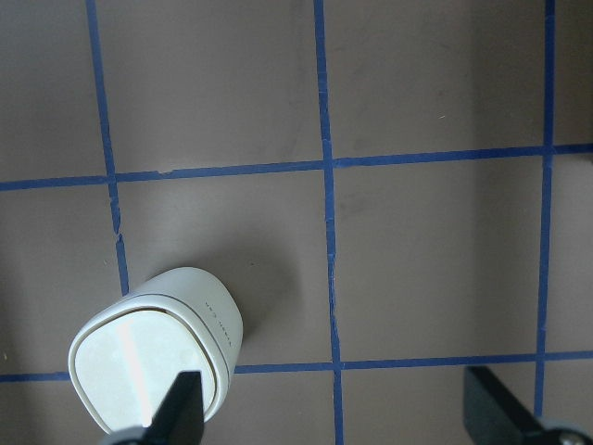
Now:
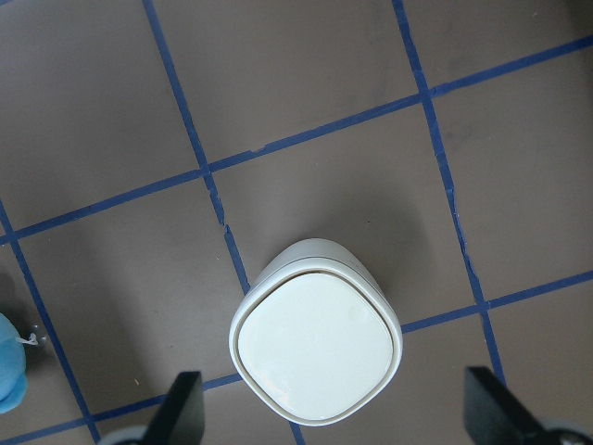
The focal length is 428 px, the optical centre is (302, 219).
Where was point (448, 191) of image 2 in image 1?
[330, 255]
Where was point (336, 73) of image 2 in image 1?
[252, 122]
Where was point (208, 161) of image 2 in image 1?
[116, 171]
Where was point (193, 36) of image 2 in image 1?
[126, 52]
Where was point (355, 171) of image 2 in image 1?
[249, 216]
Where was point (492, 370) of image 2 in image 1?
[333, 424]
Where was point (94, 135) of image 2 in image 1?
[12, 119]
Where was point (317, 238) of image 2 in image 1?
[198, 269]
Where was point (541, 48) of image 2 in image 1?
[441, 149]
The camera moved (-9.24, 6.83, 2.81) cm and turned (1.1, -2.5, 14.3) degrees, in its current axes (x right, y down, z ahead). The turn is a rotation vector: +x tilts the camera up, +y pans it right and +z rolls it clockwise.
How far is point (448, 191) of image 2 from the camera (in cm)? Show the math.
Match in image 1: (330, 255)
Lens distortion: small
With the camera's turn undone = (330, 255) rotated by (-1.1, 2.5, -14.3) degrees = (358, 253)
Parallax in x = 358 - 448 = -90 px
Pixels from centre = 358 - 302 = 56 px
Depth = (focal length · move right - pixels from centre · move ahead) / parallax = (428 · (-9.24) - 56 · 2.81) / (-90) = (-3954.72 - 157.36) / (-90) = -4112.08 / (-90) = 45.7 cm
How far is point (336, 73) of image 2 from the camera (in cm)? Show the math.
Match in image 1: (252, 122)
Lens distortion: small
With the camera's turn undone = (252, 122) rotated by (-1.1, 2.5, -14.3) degrees = (250, 144)
Parallax in x = 250 - 336 = -86 px
Pixels from centre = 250 - 302 = -52 px
Depth = (focal length · move right - pixels from centre · move ahead) / parallax = (428 · (-9.24) - (-52) · 2.81) / (-86) = (-3954.72 - (-146.12)) / (-86) = -3808.6 / (-86) = 44.3 cm
